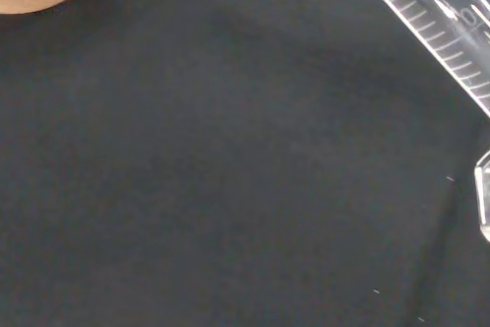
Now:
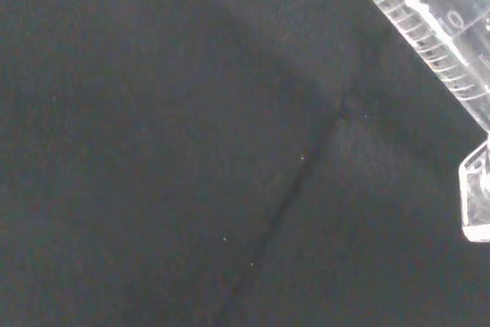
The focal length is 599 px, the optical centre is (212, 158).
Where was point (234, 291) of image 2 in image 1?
out of view
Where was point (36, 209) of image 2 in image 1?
[146, 287]
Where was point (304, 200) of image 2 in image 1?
[465, 227]
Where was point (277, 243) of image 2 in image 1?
[446, 286]
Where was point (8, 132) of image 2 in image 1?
[105, 209]
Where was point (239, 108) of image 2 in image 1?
[353, 137]
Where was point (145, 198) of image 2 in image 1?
[265, 256]
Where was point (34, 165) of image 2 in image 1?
[137, 239]
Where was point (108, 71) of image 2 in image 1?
[198, 127]
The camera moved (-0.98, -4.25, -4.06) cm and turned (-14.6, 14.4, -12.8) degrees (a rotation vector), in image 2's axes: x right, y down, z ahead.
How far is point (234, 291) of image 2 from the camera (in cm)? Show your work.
Same point in image 1: out of view, so can't triangulate
Estimated depth ≈ 28.4 cm
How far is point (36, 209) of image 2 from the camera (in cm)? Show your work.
Same point in image 1: (146, 287)
Lens distortion: small
Without the rotation = (146, 287) rotated by (14.6, -14.4, 12.8) degrees = (-22, 100)
Parallax in y = 100 - 209 = -109 px
Pixels from centre = 100 - 158 = -58 px
Depth = (focal length * move down - pixels from centre * move ahead) / parallax = (599 * (-4.25) - (-58) * (-4.06)) / (-109) = (-2545.75 - 235.48) / (-109) = -2781.23 / (-109) = 25.5 cm
